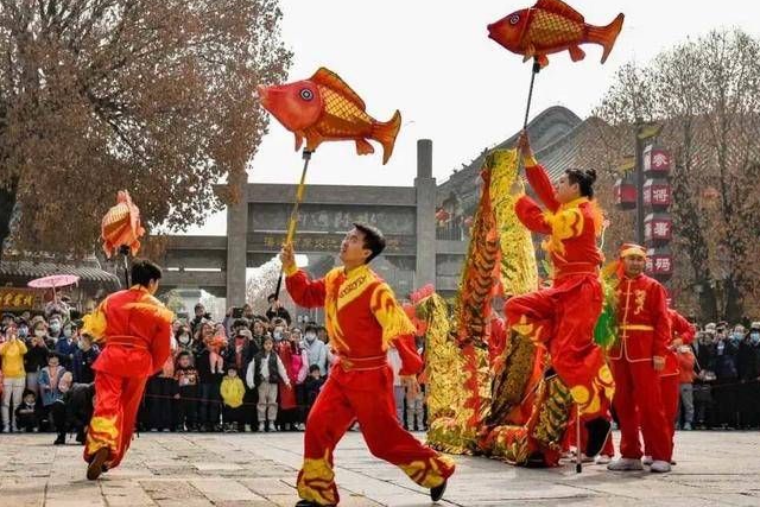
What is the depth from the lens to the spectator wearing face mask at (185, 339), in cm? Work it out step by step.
Opposite edges: (184, 326), (184, 350)
True size across the view ~ 34.3 cm
Size in the image = 350 - 326 = 24 px
Focal length ~ 1240 px
Distance from the camera = focal length * true size / size in the image = 1240 * 34.3 / 24 = 1772.2 cm
